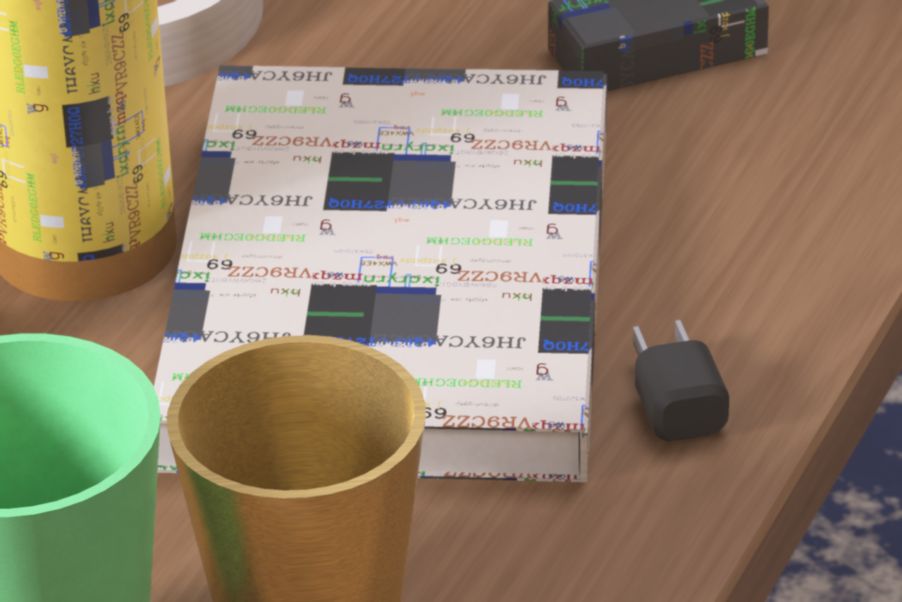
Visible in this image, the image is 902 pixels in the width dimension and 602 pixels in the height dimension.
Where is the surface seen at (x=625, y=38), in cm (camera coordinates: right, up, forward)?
(5.6, 8.5, 120.1)

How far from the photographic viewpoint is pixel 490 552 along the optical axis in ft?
3.384

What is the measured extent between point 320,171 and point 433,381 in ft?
0.363

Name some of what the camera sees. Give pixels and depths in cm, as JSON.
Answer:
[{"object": "book", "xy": [409, 246], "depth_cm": 111.4}]

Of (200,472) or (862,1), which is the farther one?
(862,1)

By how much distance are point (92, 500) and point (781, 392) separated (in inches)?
10.07

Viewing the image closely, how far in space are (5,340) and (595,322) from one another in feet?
0.725

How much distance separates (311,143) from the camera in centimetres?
115.8

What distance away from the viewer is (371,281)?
1100 mm

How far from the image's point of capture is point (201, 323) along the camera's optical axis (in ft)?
3.564

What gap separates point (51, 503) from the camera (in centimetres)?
90.5

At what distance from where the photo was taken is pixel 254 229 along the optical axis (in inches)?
44.21

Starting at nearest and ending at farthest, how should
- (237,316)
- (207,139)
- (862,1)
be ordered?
1. (237,316)
2. (207,139)
3. (862,1)

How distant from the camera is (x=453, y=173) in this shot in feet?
3.753

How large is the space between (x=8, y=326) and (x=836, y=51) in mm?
295

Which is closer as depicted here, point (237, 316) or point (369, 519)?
point (369, 519)

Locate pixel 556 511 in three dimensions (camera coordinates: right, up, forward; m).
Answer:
(0.030, -0.059, 1.045)

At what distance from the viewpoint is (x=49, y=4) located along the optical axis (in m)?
1.064
